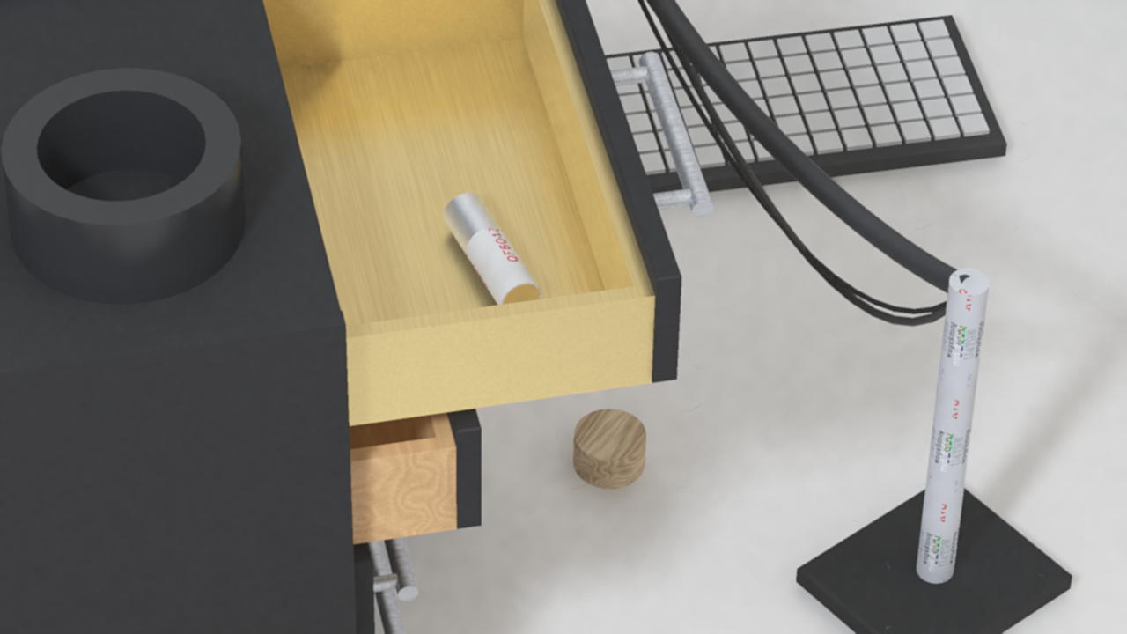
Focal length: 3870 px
Give an estimate of the distance between the battery at (489,250) and the cylinder at (609,448). (Unit: feet) Digits only.
1.3

How much distance separates the camera from the battery at (489,250)? (Unit: feet) Digits only.
6.1

the point at (632,120) vs the point at (353,255), which is further away
point at (632,120)

Could you check if the point at (388,541) is closer to the camera than 4.1 ft? Reply YES or NO.
NO

The cylinder at (609,448) — depth? (Unit: feet) Digits only.
7.3

What is the depth value of the point at (320,590)? (Unit: feet) Digits only.
6.0

Please report the distance between the lens and the point at (755,74). (Unit: feet) Digits only.
8.1

What is the depth value of the point at (386,190)? (Unit: feet) Digits only.
6.3

